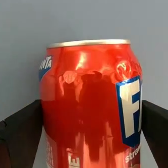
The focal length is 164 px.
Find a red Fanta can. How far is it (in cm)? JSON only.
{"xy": [89, 105], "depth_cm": 8.3}
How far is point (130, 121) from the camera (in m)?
0.086
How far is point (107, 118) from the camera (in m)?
0.084
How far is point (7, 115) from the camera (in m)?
0.115
